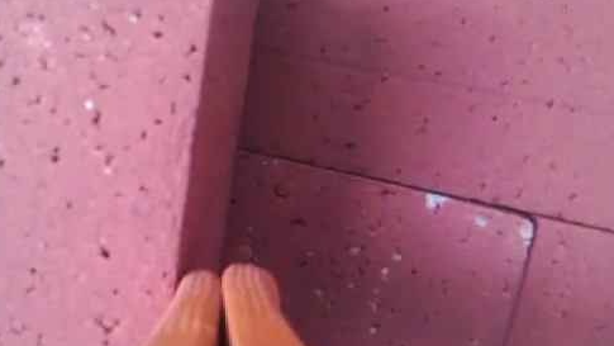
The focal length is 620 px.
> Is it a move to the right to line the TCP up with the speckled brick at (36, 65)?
no
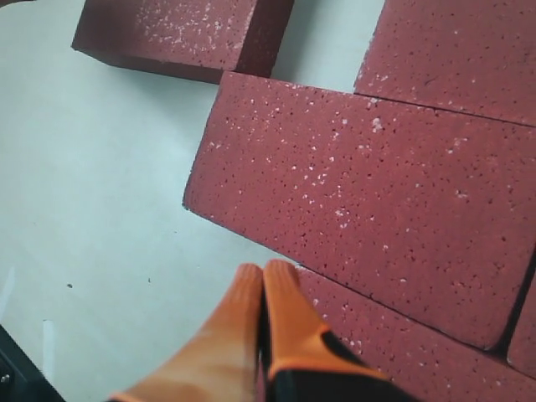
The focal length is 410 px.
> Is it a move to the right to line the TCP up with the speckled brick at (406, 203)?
yes
